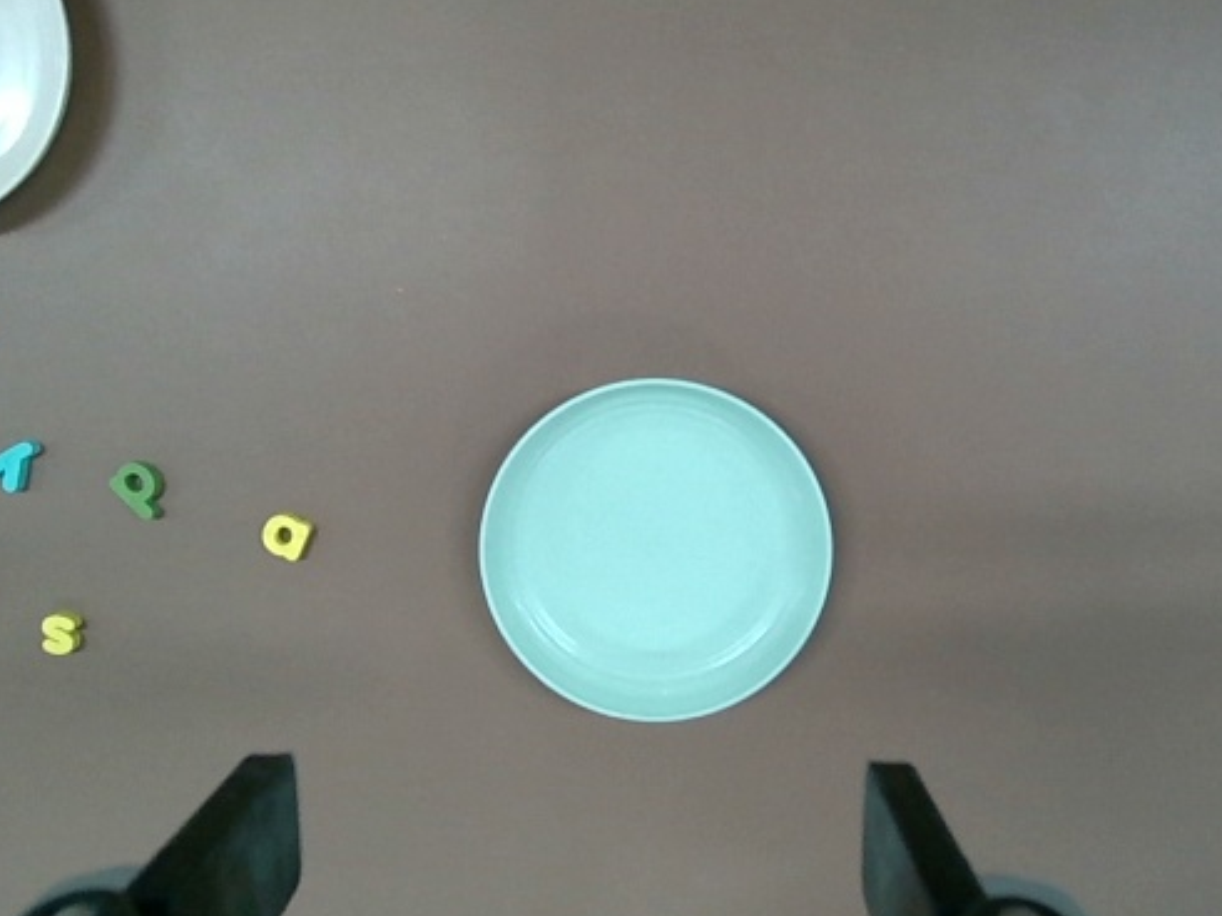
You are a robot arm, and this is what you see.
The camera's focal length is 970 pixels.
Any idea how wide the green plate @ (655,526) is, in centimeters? 19.7 cm
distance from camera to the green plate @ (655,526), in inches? 22.1 in
